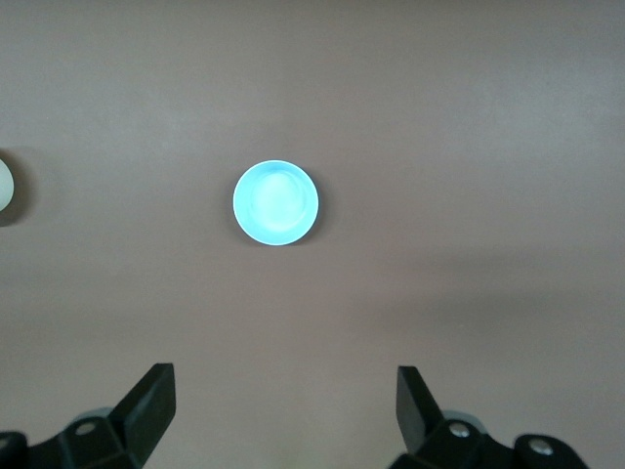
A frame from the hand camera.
The vertical component of the blue bowl near 276,199's offset from the gripper axis, in the wrist image, is 66 mm up.
Along the tool axis, the blue bowl near 276,199 sits beyond the tool tip by 417 mm.
Seen from the wrist camera, the blue bowl near 276,199 is offset from the fingertips by 43 mm left.
